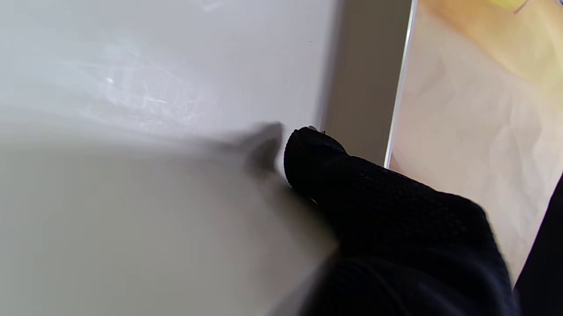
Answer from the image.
depth of the surface at x=535, y=102 (m)	0.690
nearer to lens (the surface at x=444, y=40 / the surface at x=229, y=71)	surface at x=229, y=71
distance between the surface at x=32, y=51 and the surface at x=444, y=40 (m)	0.842
the surface at x=361, y=172 depth (from camera) (m)	0.076
the surface at x=32, y=51 distance from lens (m)	0.076
distance camera to the surface at x=384, y=148 (m)	0.141
the surface at x=415, y=51 z distance from camera (m)	0.625
